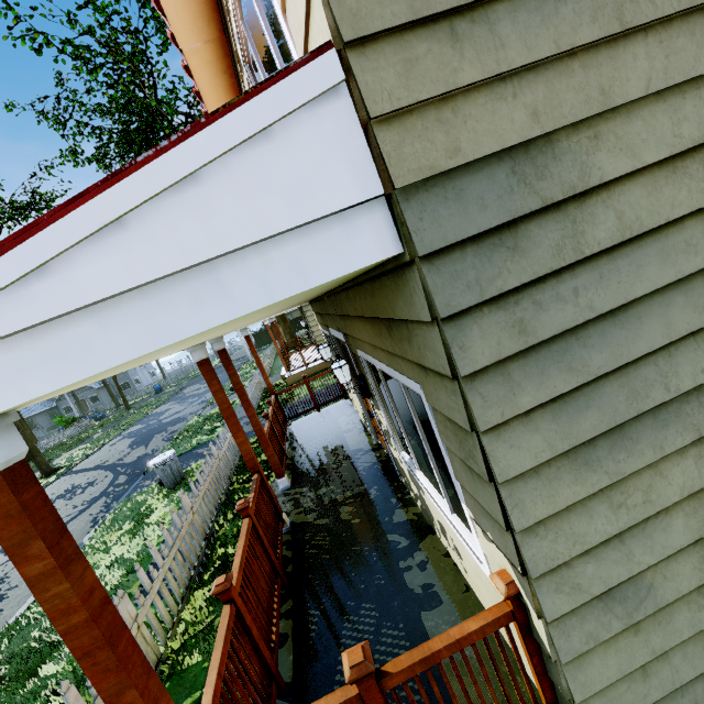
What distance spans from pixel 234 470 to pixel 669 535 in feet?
29.0

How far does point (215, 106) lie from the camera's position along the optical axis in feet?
15.9

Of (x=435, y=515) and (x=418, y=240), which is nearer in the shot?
(x=418, y=240)

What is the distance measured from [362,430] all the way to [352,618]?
4.02 m

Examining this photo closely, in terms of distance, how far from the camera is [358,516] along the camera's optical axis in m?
4.54

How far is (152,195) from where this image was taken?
1152 millimetres

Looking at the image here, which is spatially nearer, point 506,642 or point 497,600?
point 497,600

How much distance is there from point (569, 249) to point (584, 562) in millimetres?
1416

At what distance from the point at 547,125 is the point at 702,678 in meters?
2.83

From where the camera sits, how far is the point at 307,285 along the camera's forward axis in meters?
1.30

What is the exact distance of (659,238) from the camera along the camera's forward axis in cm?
150

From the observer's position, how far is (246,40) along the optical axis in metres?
2.98

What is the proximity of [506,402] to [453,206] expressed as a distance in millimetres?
807

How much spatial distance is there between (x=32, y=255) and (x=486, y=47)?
1.71 metres

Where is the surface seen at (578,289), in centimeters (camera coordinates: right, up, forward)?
(93, 26, 145)

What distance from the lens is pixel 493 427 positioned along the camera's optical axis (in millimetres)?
1469

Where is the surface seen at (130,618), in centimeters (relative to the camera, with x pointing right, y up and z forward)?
(-241, -290, 382)

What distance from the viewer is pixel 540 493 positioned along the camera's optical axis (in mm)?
1535

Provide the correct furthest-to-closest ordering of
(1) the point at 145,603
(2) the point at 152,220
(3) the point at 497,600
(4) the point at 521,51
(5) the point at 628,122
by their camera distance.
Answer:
1. (1) the point at 145,603
2. (3) the point at 497,600
3. (5) the point at 628,122
4. (4) the point at 521,51
5. (2) the point at 152,220

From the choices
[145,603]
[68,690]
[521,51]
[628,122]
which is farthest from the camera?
[145,603]

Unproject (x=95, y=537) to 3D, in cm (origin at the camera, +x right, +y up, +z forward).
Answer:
(-617, -446, 846)

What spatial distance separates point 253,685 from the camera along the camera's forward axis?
97.7 inches

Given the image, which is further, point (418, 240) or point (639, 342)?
point (639, 342)
